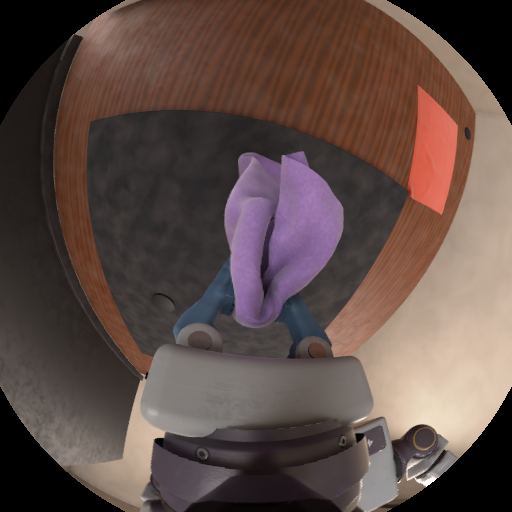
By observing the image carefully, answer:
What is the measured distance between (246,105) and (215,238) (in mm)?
233

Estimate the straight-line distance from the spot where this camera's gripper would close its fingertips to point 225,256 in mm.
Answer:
213

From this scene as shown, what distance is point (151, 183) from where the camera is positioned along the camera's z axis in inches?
9.62

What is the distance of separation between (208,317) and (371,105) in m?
0.378

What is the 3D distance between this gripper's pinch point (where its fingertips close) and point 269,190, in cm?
6.5

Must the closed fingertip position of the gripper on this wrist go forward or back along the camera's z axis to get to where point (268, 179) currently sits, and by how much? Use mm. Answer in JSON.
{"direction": "forward", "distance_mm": 26}

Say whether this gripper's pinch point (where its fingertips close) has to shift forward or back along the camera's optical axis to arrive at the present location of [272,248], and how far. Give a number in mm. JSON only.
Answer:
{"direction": "back", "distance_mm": 31}

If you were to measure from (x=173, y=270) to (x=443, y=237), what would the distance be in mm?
768

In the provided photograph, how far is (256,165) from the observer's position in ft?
0.503

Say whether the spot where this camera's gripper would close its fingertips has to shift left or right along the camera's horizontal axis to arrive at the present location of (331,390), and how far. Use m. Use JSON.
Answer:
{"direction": "right", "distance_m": 0.023}

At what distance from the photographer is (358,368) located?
0.045m

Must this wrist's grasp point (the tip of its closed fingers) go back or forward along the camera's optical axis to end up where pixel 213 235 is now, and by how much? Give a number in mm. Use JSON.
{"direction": "forward", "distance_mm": 180}

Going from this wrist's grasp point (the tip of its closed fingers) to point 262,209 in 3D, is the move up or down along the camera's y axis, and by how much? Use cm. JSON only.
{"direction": "up", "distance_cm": 3.3}

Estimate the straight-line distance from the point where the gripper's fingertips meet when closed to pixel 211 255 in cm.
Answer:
22.0

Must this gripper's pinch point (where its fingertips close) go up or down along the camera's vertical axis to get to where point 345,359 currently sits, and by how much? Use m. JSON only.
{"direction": "down", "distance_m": 0.029}

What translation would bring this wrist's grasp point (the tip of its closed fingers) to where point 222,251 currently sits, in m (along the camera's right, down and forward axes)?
(-0.063, -0.017, 0.198)

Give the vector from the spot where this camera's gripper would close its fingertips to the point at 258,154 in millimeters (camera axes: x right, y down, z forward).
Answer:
(4, -160, 106)

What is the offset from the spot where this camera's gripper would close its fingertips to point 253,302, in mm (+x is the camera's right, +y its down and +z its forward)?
(-1, 13, -45)

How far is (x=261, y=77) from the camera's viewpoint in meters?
0.162

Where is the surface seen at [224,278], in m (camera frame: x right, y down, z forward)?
(-0.018, 0.013, 0.095)
